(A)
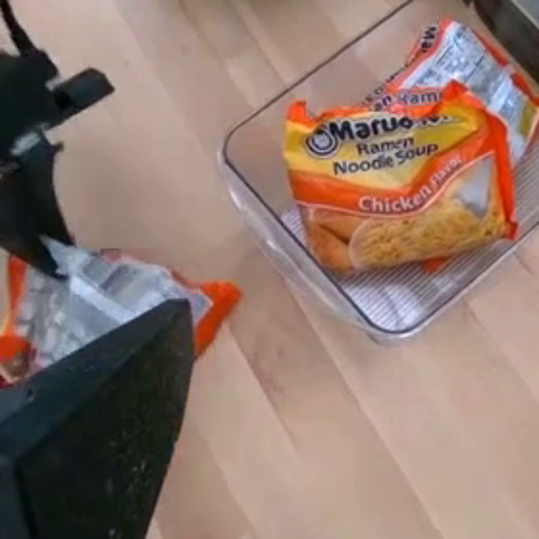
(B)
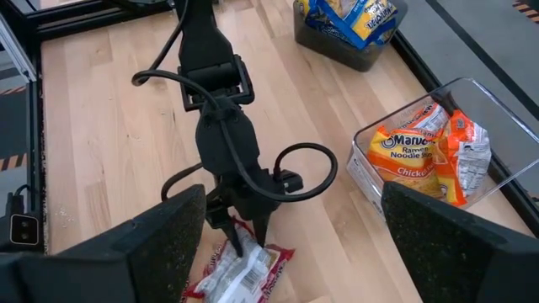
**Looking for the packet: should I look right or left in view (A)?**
Right

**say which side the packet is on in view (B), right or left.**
Right

